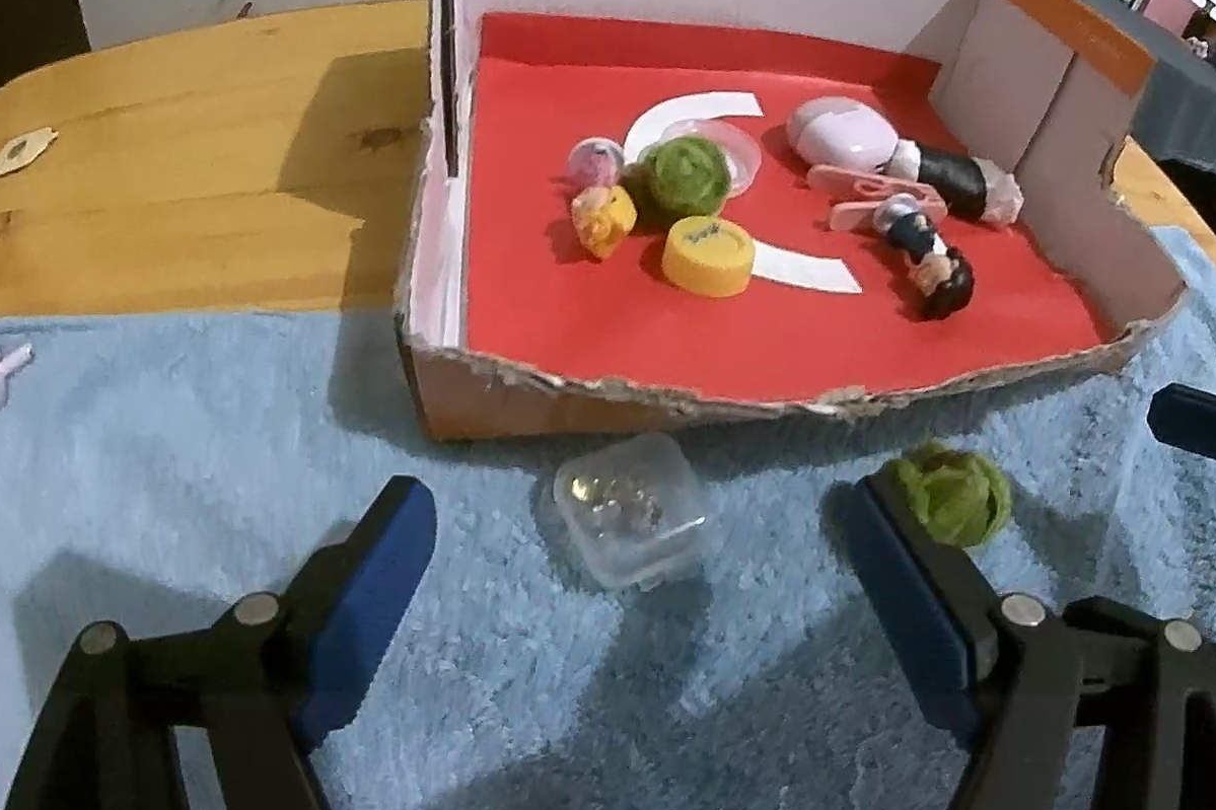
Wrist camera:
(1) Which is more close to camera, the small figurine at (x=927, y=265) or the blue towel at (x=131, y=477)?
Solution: blue towel
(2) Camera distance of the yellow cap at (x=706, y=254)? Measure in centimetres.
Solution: 19.4
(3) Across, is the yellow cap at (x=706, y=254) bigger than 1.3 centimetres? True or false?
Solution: true
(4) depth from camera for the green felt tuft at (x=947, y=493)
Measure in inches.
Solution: 5.5
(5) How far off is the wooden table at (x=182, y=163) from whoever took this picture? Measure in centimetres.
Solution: 22.1
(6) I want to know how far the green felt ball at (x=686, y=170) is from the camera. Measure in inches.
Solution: 7.8
